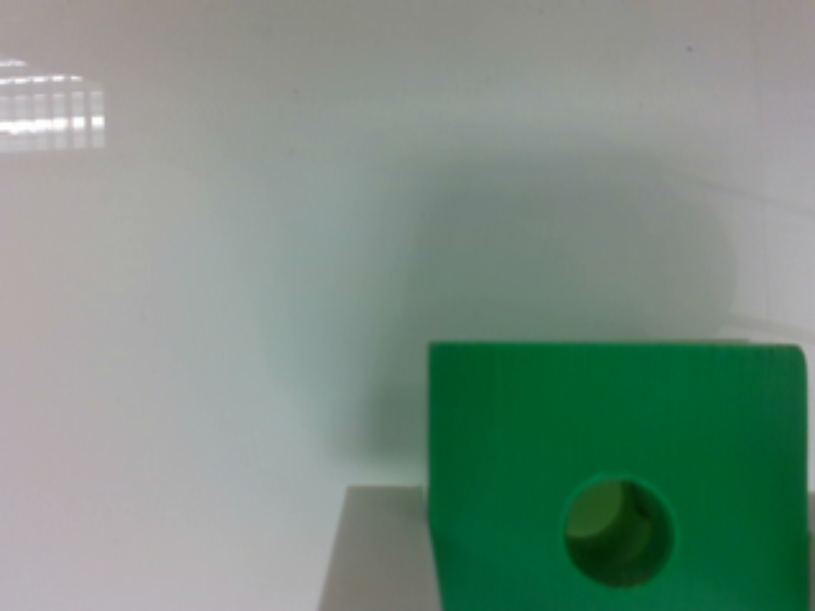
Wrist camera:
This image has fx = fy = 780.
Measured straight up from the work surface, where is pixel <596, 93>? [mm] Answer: 0
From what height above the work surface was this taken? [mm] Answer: 169
